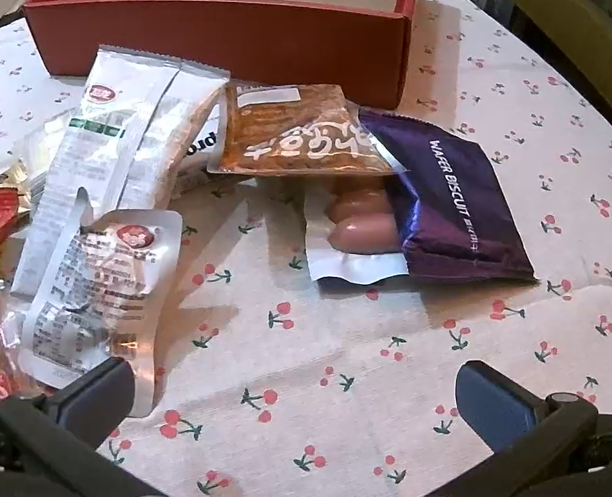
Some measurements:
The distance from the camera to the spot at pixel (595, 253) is 24.1 centimetres.
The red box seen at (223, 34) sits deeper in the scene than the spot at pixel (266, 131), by 4.5 centimetres.
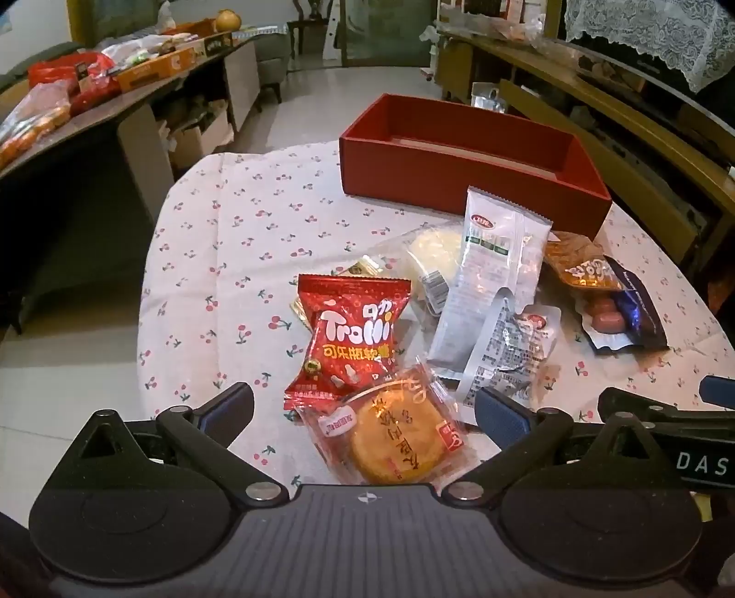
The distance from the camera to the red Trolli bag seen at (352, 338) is 22.3 centimetres.
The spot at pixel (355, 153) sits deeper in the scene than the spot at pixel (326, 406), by 12.7 centimetres.
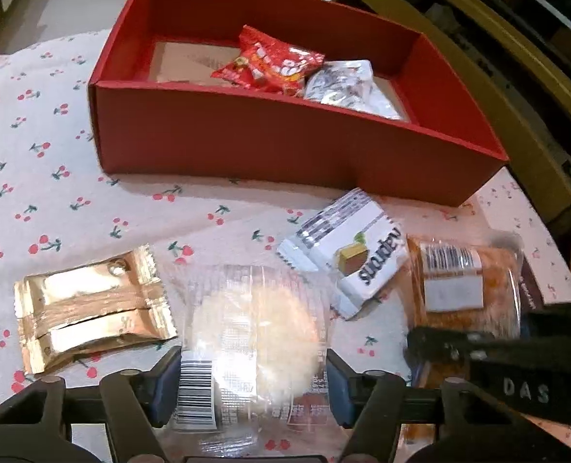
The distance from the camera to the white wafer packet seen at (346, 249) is 20.9 centimetres.
